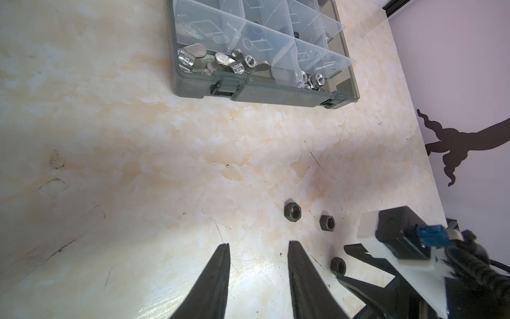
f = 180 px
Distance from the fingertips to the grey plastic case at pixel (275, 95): eighteen centimetres.
